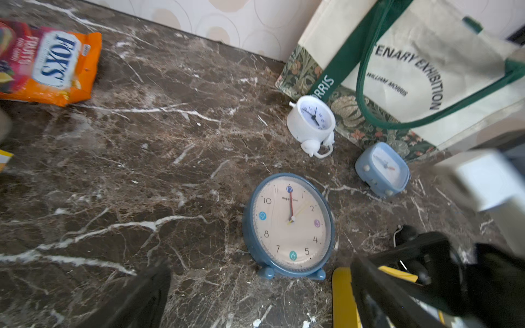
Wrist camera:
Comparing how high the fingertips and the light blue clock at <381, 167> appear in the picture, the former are lower.
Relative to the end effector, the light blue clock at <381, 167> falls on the right.
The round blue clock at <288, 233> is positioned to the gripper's right.
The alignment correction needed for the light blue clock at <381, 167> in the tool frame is 237 millimetres right and 79 millimetres down.
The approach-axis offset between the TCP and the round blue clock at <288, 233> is 111 millimetres.
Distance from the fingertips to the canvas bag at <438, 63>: 345 millimetres.
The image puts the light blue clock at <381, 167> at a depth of 357 millimetres.
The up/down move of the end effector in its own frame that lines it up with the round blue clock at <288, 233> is 93 millimetres down.
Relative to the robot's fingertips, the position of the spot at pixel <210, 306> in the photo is lower.
